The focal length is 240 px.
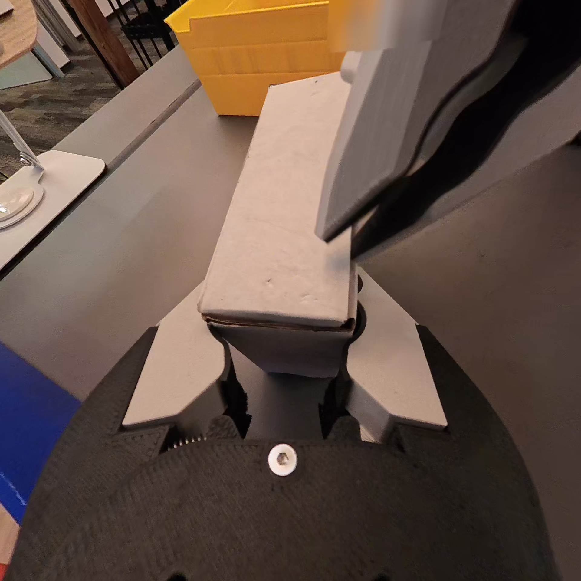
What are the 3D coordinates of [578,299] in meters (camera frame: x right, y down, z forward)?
(0.192, 0.006, 0.163)

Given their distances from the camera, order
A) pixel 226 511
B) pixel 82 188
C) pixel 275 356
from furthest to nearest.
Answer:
pixel 82 188 > pixel 275 356 > pixel 226 511

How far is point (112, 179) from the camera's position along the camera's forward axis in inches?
12.98

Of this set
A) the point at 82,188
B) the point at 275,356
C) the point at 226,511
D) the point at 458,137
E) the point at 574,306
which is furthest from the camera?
the point at 82,188

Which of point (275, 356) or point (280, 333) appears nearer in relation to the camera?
point (280, 333)

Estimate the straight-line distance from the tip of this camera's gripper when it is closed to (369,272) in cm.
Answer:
8.0

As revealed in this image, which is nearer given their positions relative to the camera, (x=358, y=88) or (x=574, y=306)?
(x=358, y=88)

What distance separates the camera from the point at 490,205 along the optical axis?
209 mm

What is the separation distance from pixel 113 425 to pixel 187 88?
54.2cm

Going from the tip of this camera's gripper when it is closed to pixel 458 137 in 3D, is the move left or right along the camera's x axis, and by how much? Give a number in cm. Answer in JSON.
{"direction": "right", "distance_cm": 4.7}

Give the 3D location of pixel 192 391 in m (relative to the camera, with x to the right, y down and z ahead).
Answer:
(-0.027, 0.028, 0.068)

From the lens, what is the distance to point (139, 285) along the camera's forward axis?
0.235 metres

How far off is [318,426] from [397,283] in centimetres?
11.8

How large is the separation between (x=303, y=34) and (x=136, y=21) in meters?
2.492

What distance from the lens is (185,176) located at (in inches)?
11.99

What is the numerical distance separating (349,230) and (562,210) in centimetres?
22.6

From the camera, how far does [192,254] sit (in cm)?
24.2

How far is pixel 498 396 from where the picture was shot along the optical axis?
0.146m

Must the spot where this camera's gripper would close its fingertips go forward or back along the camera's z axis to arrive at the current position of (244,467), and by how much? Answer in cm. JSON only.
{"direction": "back", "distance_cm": 10.4}

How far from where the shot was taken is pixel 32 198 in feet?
1.068

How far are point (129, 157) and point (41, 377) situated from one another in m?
0.302

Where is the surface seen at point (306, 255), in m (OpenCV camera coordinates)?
(0.006, -0.012, 0.085)

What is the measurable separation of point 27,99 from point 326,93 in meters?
4.363

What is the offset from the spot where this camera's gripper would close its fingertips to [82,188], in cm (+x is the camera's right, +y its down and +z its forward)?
(-27.5, -12.0, 17.0)

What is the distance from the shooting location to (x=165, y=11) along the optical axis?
65.90 inches

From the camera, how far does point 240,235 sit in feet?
0.305
